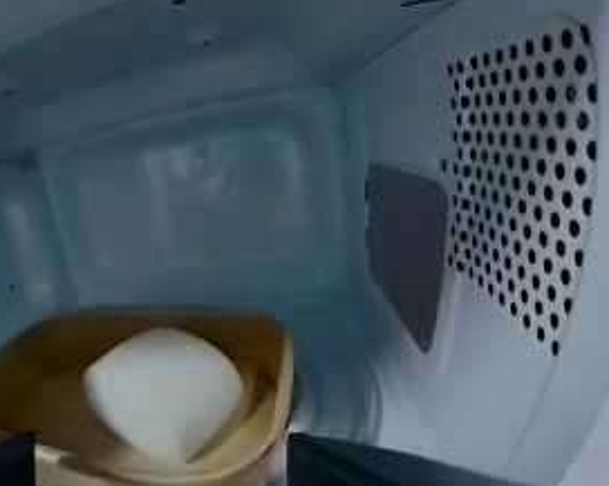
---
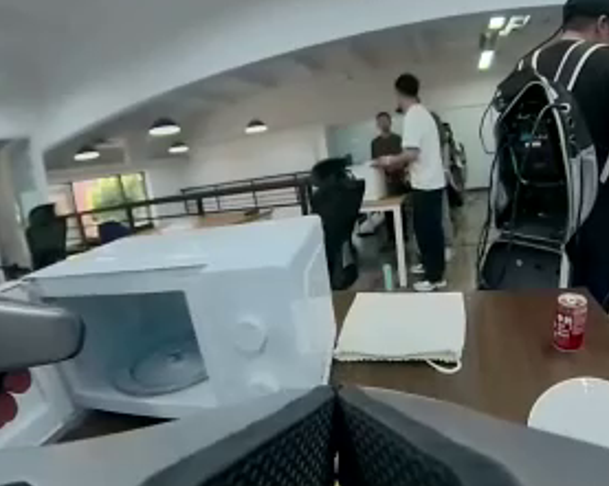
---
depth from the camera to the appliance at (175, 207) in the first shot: 26.9 cm
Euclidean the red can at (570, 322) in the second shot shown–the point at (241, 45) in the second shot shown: 291.2 cm
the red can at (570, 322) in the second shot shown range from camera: 43.5 cm
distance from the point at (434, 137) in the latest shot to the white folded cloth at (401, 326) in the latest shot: 213.5 cm
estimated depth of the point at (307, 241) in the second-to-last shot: 28.4 cm
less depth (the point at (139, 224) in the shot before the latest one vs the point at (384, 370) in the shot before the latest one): the point at (384, 370) in the shot before the latest one
